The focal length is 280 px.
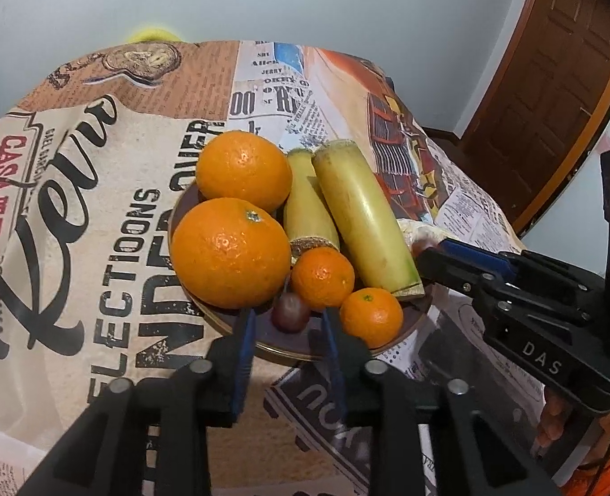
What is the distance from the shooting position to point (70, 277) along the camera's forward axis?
131 mm

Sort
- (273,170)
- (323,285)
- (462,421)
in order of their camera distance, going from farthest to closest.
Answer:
1. (273,170)
2. (323,285)
3. (462,421)

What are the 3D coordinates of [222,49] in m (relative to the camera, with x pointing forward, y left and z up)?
(0.371, 0.138, 0.346)

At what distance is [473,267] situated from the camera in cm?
13.0

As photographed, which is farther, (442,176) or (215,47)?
(215,47)

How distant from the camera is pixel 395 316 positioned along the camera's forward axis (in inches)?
5.28

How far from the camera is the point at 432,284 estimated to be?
0.594 ft

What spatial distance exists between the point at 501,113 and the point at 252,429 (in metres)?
2.192

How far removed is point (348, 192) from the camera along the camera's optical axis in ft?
0.541

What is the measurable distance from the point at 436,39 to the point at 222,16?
1.192 meters

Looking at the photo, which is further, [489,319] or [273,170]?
[273,170]

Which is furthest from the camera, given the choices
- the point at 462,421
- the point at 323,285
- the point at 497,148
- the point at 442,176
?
the point at 497,148

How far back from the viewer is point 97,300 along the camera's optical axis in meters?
0.131

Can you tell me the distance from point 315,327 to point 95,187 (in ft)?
0.685

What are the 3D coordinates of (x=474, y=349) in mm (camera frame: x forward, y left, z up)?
(179, -136, -81)

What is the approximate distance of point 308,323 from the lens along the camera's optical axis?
148mm

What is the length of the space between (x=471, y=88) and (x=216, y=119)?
6.944 feet

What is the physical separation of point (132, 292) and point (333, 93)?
13.77 inches

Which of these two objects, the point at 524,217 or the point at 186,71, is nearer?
the point at 186,71

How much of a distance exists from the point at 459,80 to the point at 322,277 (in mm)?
2058

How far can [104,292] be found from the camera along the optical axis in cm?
13.6

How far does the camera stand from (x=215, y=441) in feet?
0.355

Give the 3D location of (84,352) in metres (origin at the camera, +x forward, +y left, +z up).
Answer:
(0.111, 0.125, -0.061)
